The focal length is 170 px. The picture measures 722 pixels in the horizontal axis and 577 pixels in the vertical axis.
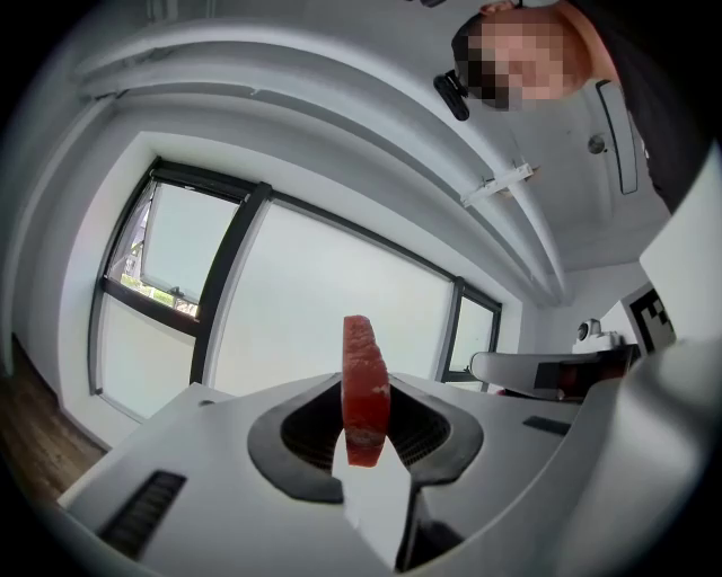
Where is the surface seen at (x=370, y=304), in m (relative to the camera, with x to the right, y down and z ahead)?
(0.056, 0.090, 1.054)

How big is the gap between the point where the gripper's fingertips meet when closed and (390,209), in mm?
782

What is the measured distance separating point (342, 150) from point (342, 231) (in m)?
0.443

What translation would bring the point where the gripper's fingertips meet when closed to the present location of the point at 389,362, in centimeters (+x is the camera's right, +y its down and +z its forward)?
(18.3, 43.8, 99.1)

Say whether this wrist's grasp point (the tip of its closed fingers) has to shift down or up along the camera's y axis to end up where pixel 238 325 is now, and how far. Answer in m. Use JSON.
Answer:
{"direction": "down", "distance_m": 0.126}

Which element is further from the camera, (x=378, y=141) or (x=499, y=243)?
(x=499, y=243)

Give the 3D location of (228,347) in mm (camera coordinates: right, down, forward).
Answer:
(-695, 300, 732)

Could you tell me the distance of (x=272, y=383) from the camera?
2.659 ft

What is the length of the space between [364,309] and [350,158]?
0.820 metres

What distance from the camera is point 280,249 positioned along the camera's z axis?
0.854 metres

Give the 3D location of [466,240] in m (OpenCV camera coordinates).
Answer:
(0.672, -0.321, 0.970)

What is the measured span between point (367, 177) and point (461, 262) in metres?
0.793

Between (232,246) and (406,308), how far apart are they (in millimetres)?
1096

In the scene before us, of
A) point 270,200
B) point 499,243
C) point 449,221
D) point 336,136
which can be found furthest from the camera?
point 499,243

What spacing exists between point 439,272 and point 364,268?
574mm

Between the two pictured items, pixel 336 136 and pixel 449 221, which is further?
pixel 449 221

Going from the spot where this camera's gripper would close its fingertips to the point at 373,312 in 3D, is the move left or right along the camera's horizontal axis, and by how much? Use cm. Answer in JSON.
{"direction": "right", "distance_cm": 7.0}

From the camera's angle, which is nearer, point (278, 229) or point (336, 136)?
point (336, 136)

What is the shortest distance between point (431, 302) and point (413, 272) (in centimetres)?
28.8

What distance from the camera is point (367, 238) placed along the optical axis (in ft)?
3.283

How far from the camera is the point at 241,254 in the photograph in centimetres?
75.0

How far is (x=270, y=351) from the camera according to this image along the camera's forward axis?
2.683ft

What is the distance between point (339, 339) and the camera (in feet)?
3.170

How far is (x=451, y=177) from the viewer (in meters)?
0.755

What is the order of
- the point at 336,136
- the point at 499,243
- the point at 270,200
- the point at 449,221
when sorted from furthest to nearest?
the point at 499,243
the point at 449,221
the point at 270,200
the point at 336,136

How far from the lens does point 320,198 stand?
0.805 metres

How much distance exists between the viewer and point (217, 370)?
70.1 cm
